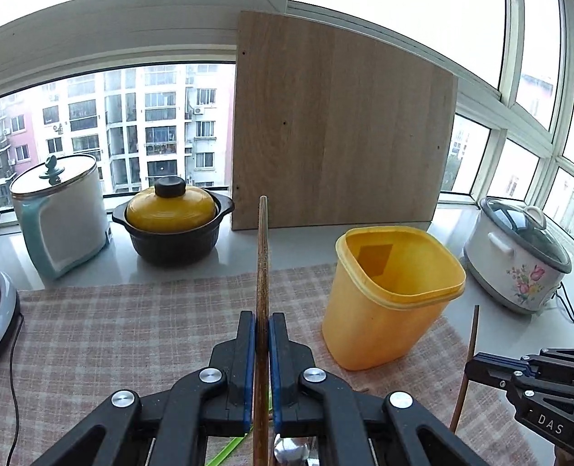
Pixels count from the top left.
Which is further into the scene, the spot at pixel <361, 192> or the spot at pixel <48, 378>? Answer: the spot at pixel <361, 192>
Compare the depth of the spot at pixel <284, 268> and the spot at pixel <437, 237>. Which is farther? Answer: the spot at pixel <437, 237>
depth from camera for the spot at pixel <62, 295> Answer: 31.3 centimeters
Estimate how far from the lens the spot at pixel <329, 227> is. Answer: 59.6 centimeters
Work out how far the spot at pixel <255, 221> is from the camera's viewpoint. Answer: 53.9 centimeters
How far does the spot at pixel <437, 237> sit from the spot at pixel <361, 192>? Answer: 25.1 centimeters
